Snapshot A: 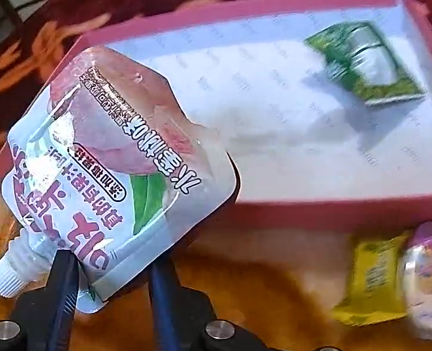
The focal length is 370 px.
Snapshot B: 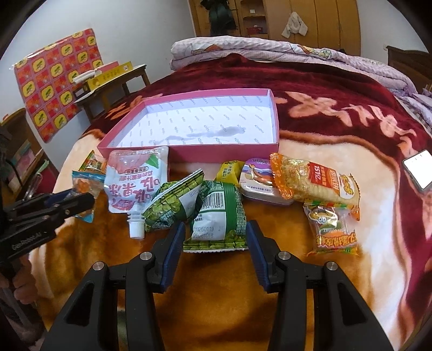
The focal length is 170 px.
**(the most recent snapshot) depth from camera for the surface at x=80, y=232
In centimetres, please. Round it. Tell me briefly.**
About 16 centimetres.

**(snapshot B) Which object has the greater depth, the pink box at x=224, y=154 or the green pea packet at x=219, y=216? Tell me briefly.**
Probably the pink box.

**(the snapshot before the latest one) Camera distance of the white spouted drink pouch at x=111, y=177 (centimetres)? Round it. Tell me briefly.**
Somewhere near 11 centimetres.

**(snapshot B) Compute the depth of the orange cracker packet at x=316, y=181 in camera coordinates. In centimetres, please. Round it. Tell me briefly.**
Estimated at 13 centimetres.

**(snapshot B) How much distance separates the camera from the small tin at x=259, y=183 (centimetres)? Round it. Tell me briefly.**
That's 15 centimetres.

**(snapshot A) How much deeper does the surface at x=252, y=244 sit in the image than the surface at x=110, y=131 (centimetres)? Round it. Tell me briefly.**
It's 7 centimetres farther away.

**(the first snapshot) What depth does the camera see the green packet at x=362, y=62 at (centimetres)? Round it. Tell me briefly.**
The depth is 18 centimetres.

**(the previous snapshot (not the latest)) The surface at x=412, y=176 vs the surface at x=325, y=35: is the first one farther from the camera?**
nope

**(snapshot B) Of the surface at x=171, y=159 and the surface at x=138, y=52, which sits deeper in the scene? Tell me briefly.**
I'd go with the surface at x=138, y=52.

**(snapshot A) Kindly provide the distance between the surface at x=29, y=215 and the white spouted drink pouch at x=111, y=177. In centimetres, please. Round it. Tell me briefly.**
It comes to 3 centimetres.

